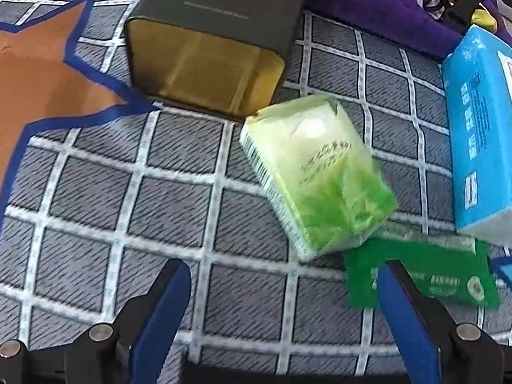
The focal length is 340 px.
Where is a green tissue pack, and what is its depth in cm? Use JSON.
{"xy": [318, 174], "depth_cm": 15.7}
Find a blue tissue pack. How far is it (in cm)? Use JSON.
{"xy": [507, 155], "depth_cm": 16.8}
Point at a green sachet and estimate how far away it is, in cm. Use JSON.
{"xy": [446, 266], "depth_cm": 18.1}
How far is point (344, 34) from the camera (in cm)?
24.3
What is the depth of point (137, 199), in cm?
15.4
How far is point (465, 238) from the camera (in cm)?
20.2
